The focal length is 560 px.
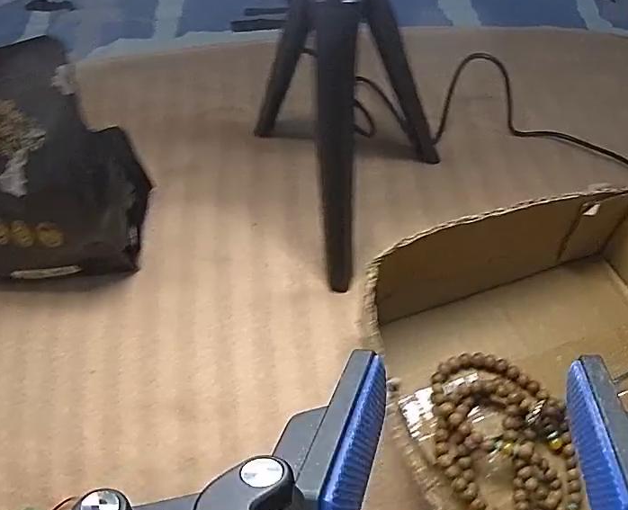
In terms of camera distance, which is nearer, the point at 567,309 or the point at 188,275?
the point at 567,309

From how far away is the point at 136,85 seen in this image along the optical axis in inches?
16.05

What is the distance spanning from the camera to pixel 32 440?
10.25 inches

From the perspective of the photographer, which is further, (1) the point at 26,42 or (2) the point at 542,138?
(2) the point at 542,138

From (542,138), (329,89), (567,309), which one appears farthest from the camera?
(542,138)

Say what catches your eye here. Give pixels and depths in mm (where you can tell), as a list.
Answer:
- tripod (336, 129): 263 mm
- long brown bead necklace (516, 470)

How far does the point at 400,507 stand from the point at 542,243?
0.513 feet

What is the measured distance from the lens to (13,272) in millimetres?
302

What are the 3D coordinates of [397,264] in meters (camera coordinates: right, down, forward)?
(0.037, 0.004, 0.248)

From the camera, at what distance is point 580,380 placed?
99 mm

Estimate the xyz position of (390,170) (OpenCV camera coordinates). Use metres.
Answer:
(0.049, -0.055, 0.356)

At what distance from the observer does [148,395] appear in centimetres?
27.5

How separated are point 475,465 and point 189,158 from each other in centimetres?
25.8

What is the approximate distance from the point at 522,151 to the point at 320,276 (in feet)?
0.561

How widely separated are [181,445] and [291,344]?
0.080 metres

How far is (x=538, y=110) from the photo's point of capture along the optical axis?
386mm

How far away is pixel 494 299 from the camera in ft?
0.952

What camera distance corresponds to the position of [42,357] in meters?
0.287
